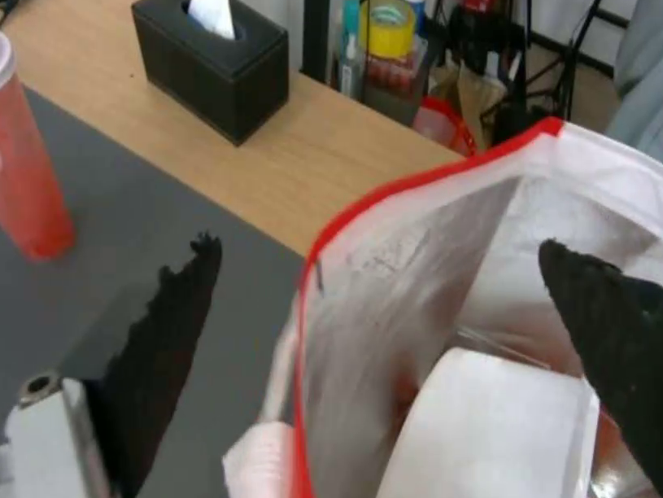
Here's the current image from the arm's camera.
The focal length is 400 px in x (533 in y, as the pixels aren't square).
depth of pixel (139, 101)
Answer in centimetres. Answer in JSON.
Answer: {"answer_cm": 63.3}
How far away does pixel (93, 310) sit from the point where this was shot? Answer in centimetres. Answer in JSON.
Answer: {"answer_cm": 45.3}
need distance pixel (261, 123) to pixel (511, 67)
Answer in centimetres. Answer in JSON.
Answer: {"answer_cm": 173.2}
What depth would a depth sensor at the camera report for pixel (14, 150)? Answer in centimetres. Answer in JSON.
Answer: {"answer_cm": 39.1}
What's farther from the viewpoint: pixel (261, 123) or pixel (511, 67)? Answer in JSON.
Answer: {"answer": "pixel (511, 67)"}
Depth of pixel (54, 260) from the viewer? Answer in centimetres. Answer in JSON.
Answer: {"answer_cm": 47.6}
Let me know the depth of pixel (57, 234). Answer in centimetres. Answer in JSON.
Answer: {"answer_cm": 47.0}
